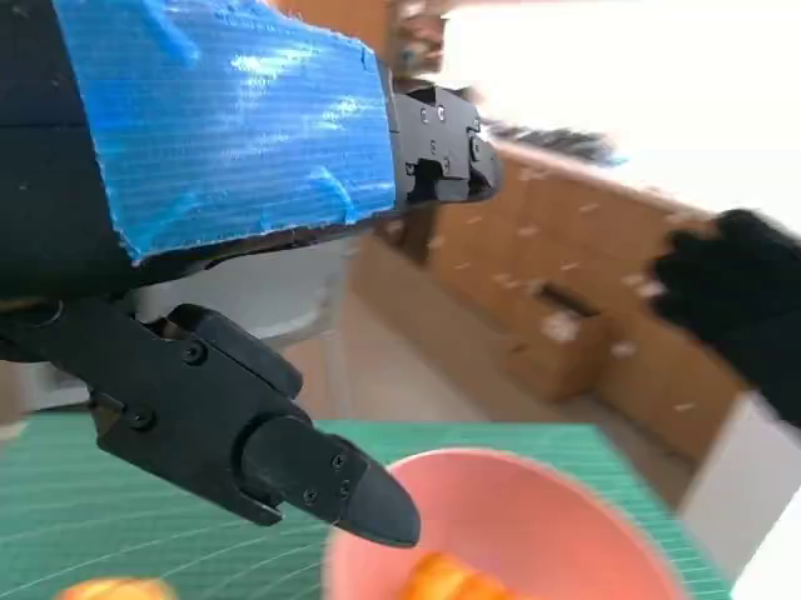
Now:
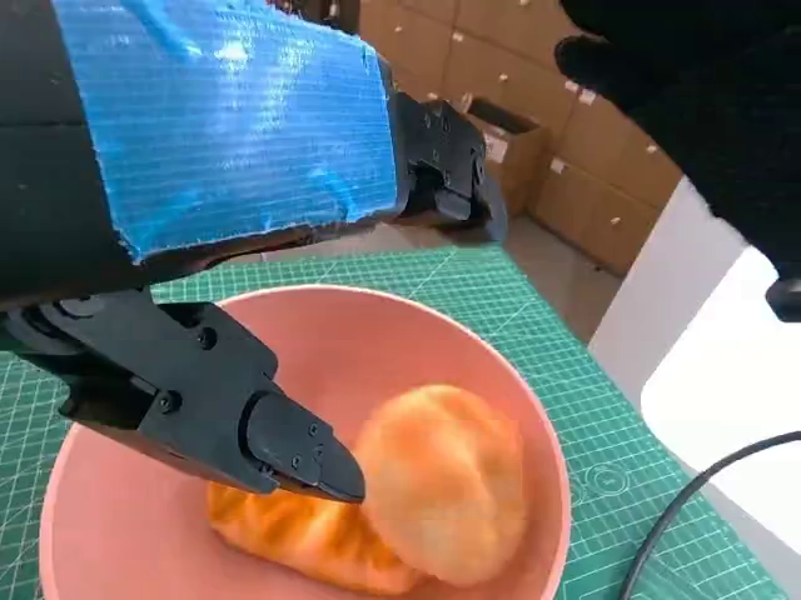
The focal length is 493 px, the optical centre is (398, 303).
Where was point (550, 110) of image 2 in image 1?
[612, 299]
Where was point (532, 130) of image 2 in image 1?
[594, 316]
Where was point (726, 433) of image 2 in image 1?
out of view
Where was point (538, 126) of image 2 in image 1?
[600, 314]
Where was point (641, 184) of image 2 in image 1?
[708, 372]
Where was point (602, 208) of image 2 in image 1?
[670, 393]
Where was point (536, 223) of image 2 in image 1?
[601, 402]
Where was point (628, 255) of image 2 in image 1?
[702, 443]
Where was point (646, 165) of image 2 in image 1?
[711, 355]
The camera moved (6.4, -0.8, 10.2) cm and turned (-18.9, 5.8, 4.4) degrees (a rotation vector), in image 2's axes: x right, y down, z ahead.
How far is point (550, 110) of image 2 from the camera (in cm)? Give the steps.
In image 1: (612, 299)
Lens distortion: small
With the camera's turn undone = (612, 299) rotated by (18.9, -5.8, -4.4) degrees = (559, 118)
Parallax in x = 559 − 550 = 9 px, too small to triangulate
Estimated depth ≈ 171.8 cm
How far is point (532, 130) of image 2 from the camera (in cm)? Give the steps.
In image 1: (594, 316)
Lens distortion: small
With the camera's turn undone = (594, 316) rotated by (18.9, -5.8, -4.4) degrees = (540, 137)
Parallax in x = 540 − 532 = 8 px, too small to triangulate
Estimated depth ≈ 169.1 cm
